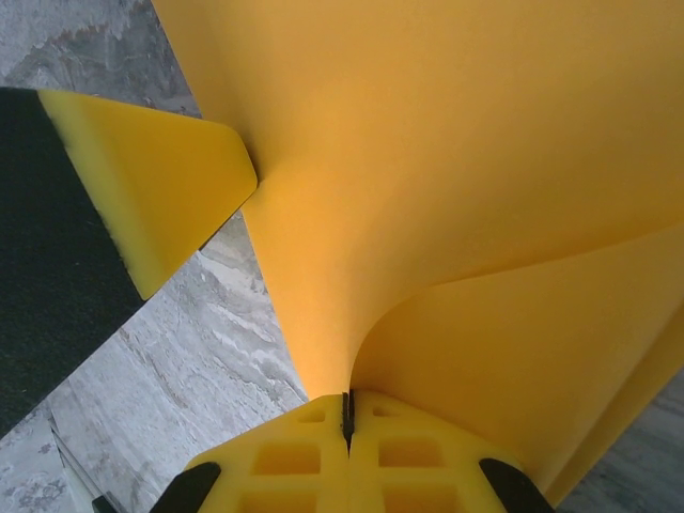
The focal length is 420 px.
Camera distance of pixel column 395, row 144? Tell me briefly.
69 mm or so.

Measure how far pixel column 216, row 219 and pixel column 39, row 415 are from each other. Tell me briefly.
It's about 640 mm.

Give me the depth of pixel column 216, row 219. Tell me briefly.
It's roughly 82 mm from the lens.

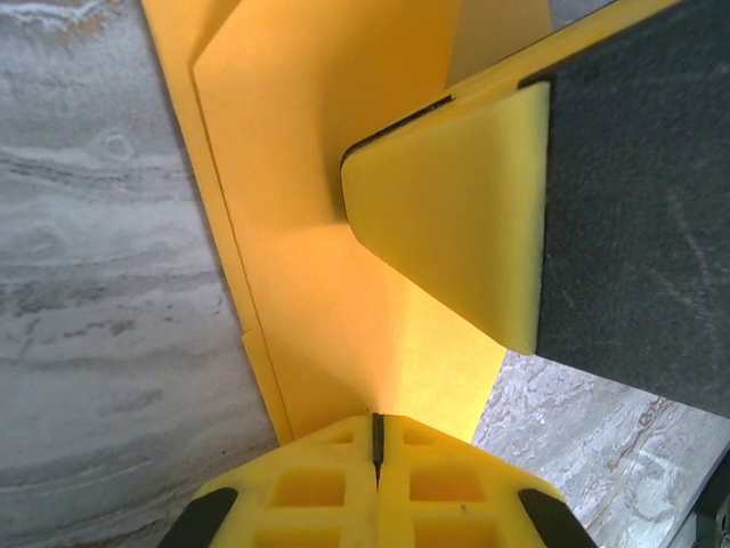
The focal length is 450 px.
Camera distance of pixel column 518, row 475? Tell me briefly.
66 mm or so.

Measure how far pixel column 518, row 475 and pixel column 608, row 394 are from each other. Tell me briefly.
It's about 120 mm.

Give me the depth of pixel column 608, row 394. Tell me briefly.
It's roughly 164 mm from the lens.

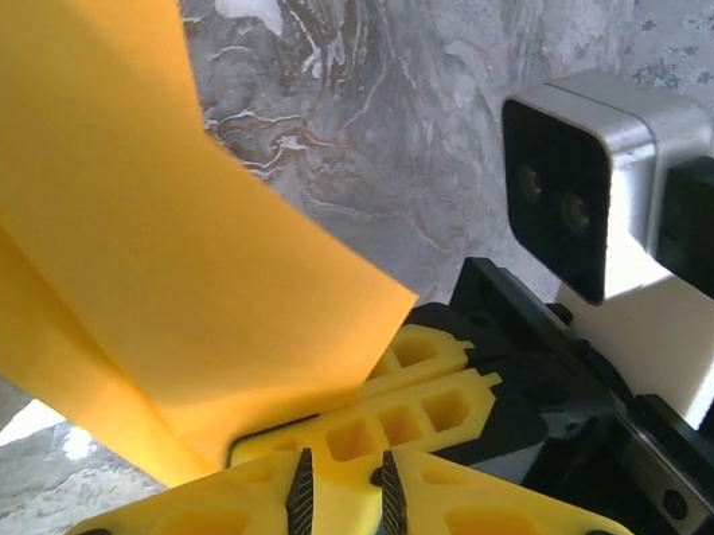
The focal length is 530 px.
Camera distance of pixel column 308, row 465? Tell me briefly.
87 mm or so.

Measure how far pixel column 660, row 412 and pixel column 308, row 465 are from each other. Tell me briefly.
It's about 86 mm.

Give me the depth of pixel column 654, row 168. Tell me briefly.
It's roughly 98 mm from the lens.

